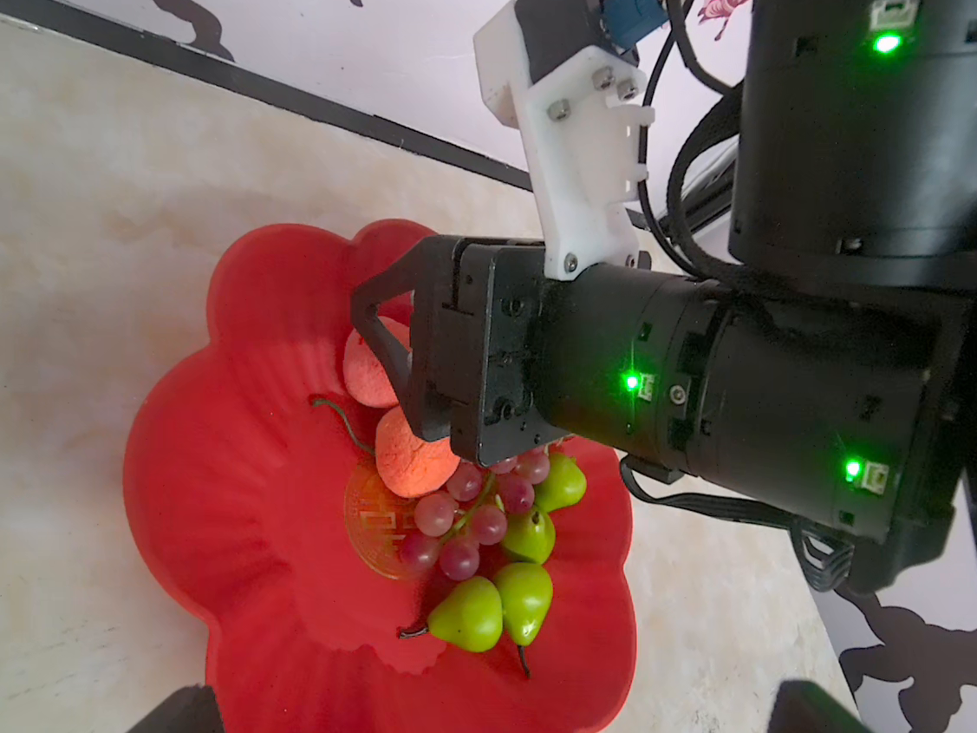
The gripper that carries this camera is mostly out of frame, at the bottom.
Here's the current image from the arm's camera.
hand move to the red flower-shaped fruit bowl seen at (374, 726)	Left 0.044 meters, down 0.125 meters and forward 0.087 meters
